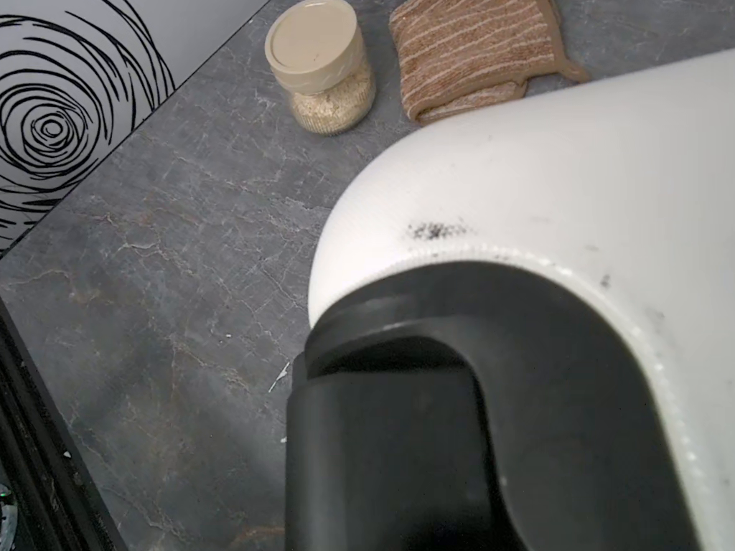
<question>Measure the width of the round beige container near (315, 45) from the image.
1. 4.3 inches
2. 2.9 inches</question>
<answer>2</answer>
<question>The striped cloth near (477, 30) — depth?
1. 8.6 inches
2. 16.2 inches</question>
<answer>2</answer>
